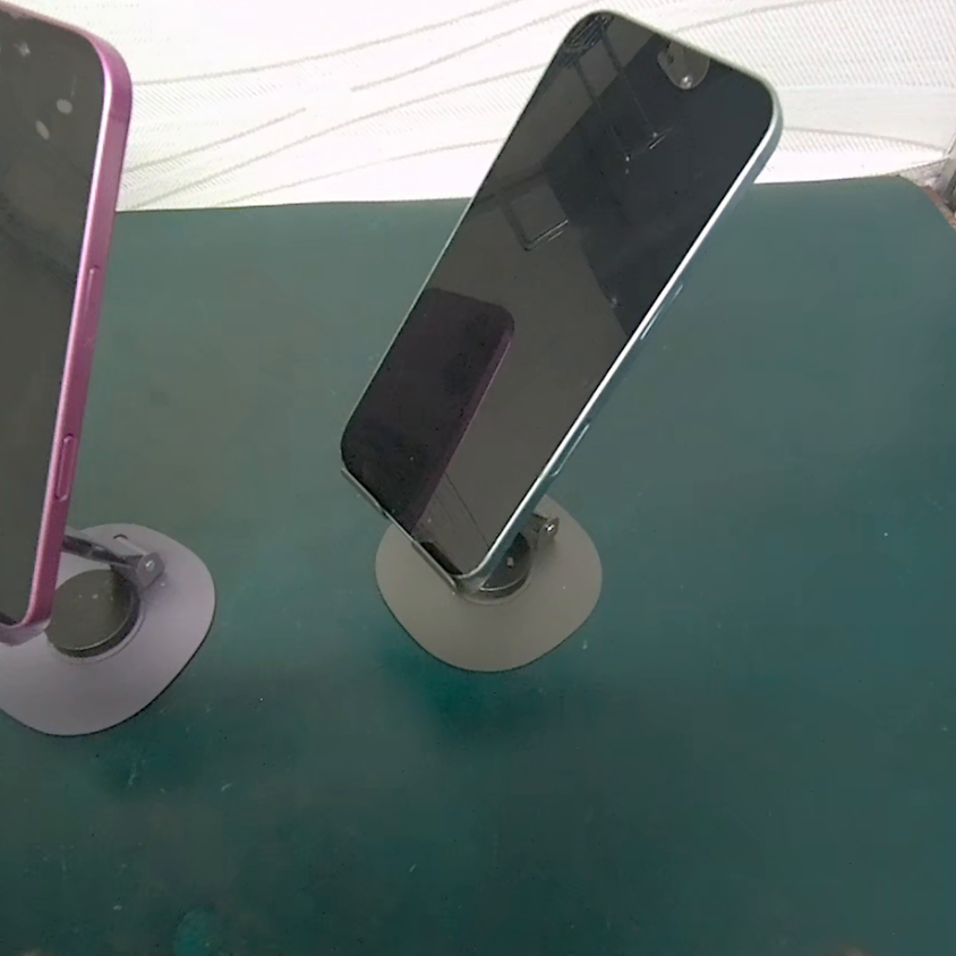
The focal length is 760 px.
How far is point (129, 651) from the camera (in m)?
0.276
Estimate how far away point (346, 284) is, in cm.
40.9
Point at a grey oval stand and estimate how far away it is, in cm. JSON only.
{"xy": [475, 629], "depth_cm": 28.0}
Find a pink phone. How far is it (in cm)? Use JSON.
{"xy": [14, 91], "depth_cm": 18.0}
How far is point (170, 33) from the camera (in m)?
0.414
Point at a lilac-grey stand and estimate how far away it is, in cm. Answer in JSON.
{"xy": [75, 672], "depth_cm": 27.2}
